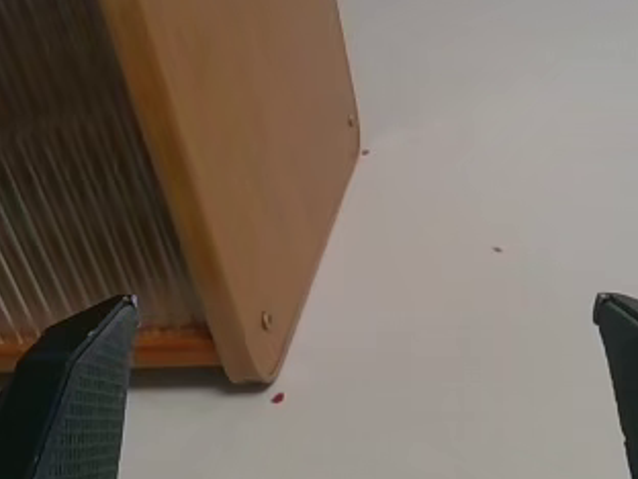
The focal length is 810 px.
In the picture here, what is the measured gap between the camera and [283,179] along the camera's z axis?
256mm

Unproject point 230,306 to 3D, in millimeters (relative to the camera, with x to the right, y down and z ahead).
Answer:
(-24, 18, 215)

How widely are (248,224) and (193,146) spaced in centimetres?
3.7

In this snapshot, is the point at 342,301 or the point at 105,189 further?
the point at 342,301

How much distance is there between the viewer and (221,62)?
0.710ft

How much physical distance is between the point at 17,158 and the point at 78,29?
0.143 ft

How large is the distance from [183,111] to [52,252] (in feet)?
0.215

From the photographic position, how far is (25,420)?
7.5 cm

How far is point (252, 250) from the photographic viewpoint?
228mm

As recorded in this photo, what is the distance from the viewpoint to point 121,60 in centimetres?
18.3

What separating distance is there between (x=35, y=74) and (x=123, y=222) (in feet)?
0.144

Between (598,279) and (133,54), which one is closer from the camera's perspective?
(133,54)

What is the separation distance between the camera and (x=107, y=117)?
0.198 metres

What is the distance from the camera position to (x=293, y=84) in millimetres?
272

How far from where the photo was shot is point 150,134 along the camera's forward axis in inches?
7.54

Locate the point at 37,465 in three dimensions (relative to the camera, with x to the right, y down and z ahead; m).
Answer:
(-0.025, 0.020, 0.070)

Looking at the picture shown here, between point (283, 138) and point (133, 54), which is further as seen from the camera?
point (283, 138)

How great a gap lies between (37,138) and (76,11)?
0.038m

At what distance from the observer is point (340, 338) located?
9.98 inches

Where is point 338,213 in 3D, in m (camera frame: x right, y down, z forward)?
(0.007, -0.010, 0.310)

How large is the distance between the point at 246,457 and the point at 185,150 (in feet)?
0.292
